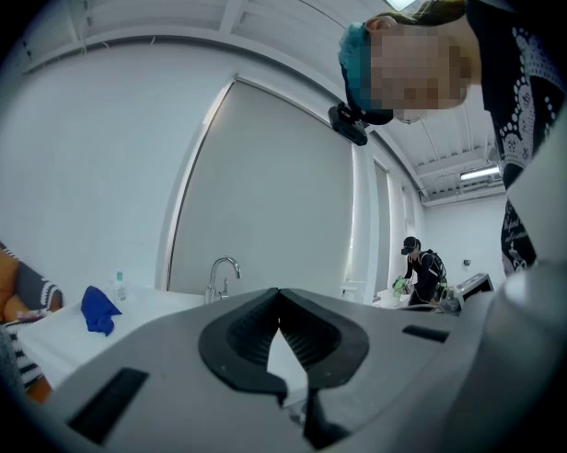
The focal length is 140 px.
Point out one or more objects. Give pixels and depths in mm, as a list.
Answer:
- tap [213,273]: 539 mm

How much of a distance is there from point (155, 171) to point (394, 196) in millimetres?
2971

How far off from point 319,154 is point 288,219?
2.602ft

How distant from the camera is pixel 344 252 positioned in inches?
52.92

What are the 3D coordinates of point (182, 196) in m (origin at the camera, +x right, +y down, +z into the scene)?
(-0.597, -0.179, 0.697)

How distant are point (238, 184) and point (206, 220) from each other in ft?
1.036

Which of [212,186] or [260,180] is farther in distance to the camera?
[260,180]

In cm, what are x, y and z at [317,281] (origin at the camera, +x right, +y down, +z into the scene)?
(29.0, 47.5, 113.4)

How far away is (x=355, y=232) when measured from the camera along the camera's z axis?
4.713ft

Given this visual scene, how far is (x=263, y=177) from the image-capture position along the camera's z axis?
0.965 metres

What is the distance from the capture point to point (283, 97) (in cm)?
114.2

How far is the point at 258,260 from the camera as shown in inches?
35.32

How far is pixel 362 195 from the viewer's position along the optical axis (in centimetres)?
145.6

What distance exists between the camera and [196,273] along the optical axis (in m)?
0.702

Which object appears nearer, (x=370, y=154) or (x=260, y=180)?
(x=260, y=180)

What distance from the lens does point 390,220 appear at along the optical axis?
6.436ft

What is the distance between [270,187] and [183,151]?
60.4 cm

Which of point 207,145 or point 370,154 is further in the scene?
point 370,154
